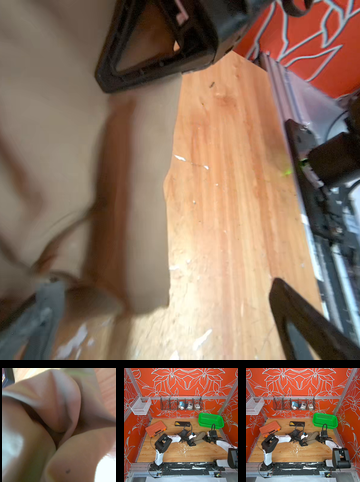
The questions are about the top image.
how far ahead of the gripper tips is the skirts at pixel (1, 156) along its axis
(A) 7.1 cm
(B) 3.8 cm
B
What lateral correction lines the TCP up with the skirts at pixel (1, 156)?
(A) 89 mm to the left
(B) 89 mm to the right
A
